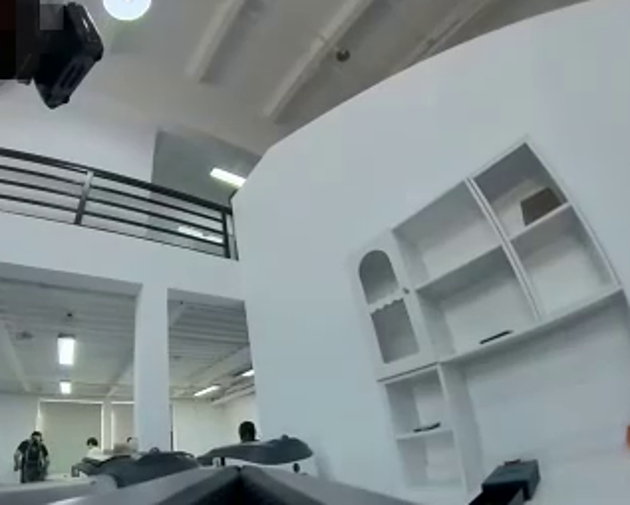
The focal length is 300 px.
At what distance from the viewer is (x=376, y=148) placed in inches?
76.52

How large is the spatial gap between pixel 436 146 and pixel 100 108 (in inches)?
154.98

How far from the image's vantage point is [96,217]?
218.0 cm

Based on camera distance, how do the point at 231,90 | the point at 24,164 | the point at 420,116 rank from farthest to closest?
the point at 231,90 > the point at 24,164 > the point at 420,116

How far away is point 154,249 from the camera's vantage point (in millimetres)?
2197

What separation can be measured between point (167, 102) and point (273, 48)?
1633mm

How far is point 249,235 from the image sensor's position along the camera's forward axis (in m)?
2.822

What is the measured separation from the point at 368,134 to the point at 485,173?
3.400ft

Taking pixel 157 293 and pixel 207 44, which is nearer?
pixel 157 293

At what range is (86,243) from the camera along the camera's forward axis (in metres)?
1.835

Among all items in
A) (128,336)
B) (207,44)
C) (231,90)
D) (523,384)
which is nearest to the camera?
(523,384)

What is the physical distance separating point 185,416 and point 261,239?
445.3 centimetres

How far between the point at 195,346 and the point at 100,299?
1.448m

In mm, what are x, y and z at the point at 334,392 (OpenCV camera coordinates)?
(135, 788, 1602)

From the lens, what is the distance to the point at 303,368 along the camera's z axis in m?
1.835

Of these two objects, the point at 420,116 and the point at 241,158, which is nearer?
the point at 420,116

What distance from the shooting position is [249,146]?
4.069 meters

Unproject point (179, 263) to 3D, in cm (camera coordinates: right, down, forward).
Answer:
(-110.0, 6.5, 230.1)

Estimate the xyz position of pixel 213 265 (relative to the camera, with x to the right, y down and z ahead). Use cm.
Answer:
(-88.3, 9.8, 253.5)

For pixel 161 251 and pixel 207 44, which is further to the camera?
pixel 207 44

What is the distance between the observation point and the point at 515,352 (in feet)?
3.501

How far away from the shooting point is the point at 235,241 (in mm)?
3012

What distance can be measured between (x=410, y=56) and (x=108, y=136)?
436.6 cm
